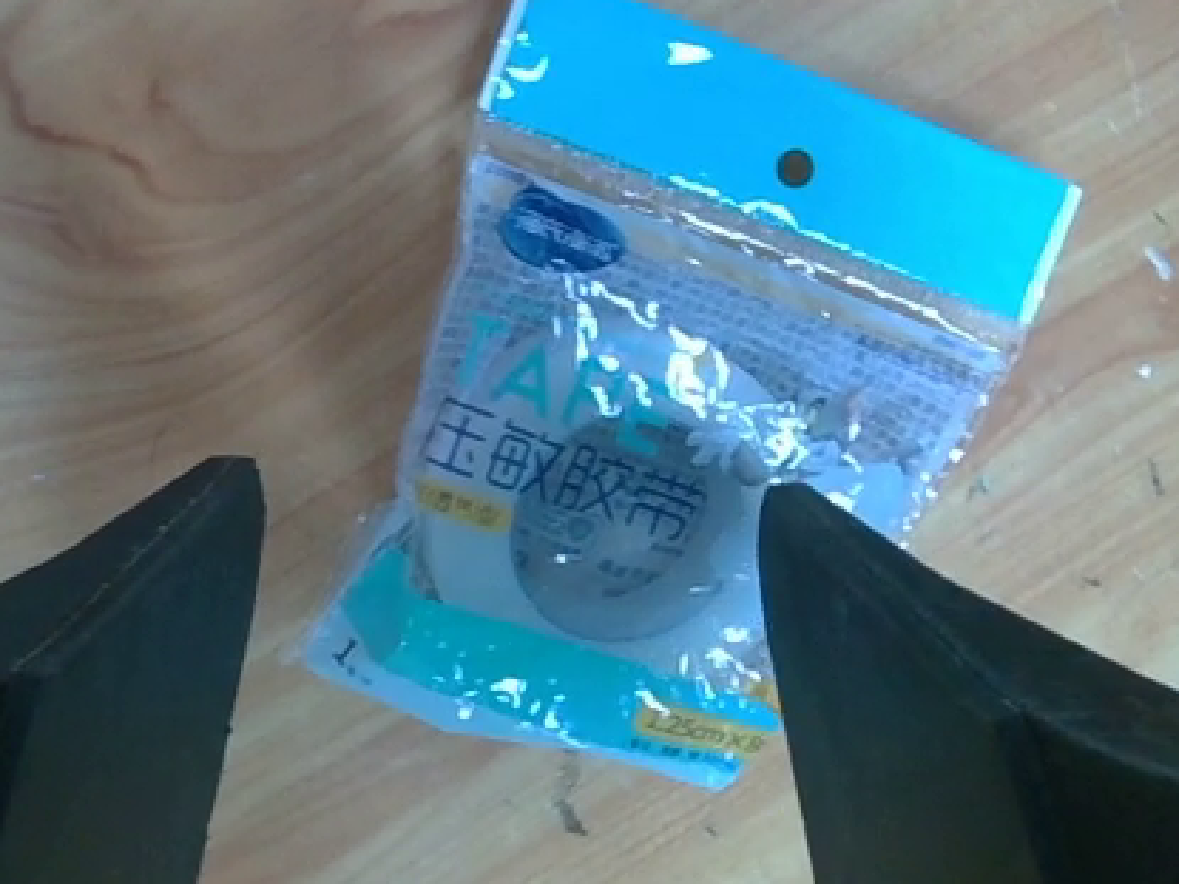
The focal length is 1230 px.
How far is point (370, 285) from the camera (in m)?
0.159
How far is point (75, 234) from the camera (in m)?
0.152
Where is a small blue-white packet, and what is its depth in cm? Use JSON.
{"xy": [742, 299], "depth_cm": 15.4}
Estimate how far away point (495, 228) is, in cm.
15.0
